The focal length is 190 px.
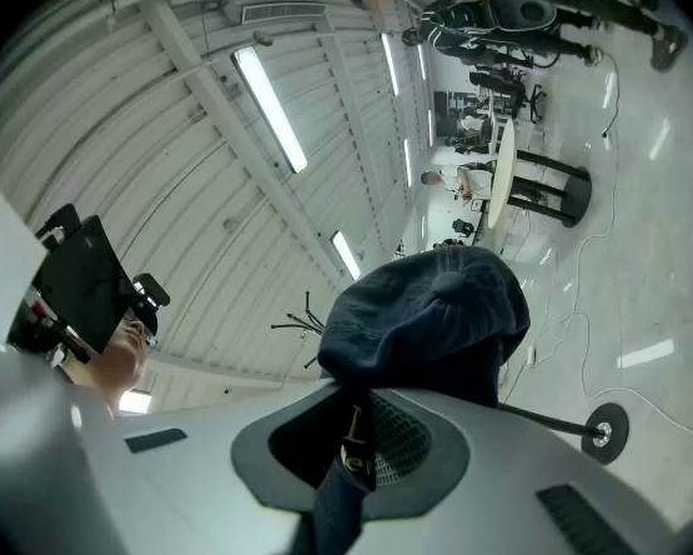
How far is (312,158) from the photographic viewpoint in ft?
7.387

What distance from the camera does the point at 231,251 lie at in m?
1.761

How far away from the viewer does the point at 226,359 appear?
1925mm

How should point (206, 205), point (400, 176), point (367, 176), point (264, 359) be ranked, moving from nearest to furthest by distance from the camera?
point (206, 205) < point (264, 359) < point (367, 176) < point (400, 176)

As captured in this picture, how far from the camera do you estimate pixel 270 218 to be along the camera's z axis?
2033 millimetres

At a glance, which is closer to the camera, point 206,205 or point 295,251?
point 206,205

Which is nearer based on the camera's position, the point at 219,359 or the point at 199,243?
the point at 199,243

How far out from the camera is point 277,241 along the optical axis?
221.7cm

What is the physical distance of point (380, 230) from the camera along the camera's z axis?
4.433 metres

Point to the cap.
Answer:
(437, 314)

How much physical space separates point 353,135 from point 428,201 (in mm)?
3190

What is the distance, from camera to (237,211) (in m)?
1.703

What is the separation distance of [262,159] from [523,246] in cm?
345.5

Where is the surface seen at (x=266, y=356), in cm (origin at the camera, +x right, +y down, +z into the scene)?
(-115.9, 111.9, 247.5)

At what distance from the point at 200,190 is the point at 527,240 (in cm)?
385.4

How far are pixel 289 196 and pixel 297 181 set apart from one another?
342 mm

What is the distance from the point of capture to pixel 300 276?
8.830ft

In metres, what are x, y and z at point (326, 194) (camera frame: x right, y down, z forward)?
(-0.299, -1.218, 2.673)
